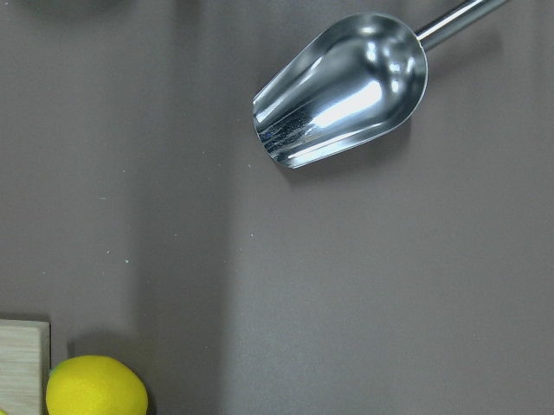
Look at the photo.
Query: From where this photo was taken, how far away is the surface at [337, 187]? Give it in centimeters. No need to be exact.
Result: 37 cm.
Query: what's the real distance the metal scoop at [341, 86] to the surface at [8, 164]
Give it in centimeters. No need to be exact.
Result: 32 cm.
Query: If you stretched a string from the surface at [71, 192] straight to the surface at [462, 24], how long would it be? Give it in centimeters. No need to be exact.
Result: 37 cm.
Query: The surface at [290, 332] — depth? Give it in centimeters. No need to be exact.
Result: 37 cm.
